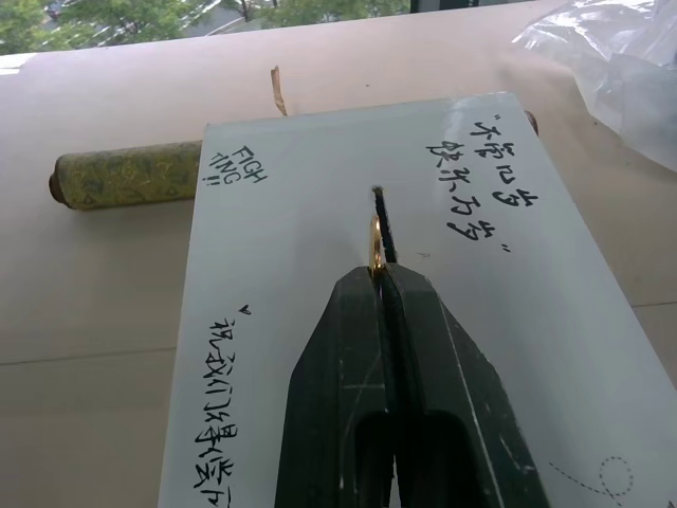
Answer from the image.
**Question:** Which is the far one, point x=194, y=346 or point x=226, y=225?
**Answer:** Point x=226, y=225.

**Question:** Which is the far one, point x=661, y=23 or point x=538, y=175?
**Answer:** Point x=661, y=23.

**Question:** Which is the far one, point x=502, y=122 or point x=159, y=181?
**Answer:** Point x=159, y=181.

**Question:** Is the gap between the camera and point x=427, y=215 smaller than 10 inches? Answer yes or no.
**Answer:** Yes.

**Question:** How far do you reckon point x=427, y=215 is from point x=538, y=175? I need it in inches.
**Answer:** 1.5 inches.

